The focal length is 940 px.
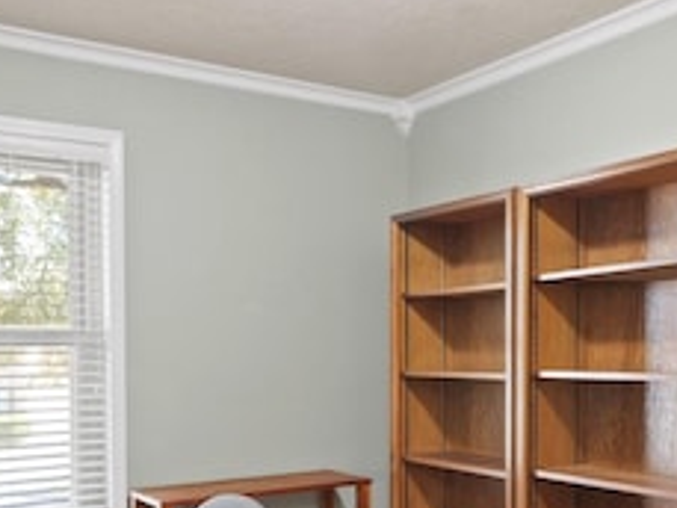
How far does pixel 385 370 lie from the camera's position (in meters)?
4.37

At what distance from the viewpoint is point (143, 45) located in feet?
12.4

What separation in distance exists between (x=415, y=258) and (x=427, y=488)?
99cm

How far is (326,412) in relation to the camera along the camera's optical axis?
13.7ft

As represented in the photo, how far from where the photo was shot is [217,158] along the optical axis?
4.04 meters

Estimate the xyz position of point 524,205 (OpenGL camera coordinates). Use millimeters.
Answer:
(665, 167, -3311)

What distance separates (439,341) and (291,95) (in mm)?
1252

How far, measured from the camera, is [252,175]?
4.12 meters

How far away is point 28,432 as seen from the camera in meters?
3.58

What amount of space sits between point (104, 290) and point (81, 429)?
537 millimetres

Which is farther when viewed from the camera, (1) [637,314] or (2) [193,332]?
(2) [193,332]

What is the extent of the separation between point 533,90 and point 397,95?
2.68ft

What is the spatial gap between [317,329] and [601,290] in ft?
4.43

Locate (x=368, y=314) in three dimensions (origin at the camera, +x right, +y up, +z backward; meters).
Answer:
(0.15, -0.29, -4.34)

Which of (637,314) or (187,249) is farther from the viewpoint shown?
(187,249)

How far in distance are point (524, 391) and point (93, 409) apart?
1654 mm

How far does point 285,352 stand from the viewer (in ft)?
13.5

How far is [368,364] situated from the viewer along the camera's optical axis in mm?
4322

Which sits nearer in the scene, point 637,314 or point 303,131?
point 637,314

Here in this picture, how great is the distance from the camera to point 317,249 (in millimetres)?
4243

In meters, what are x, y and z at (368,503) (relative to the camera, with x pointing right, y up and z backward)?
(0.13, -1.02, -3.78)
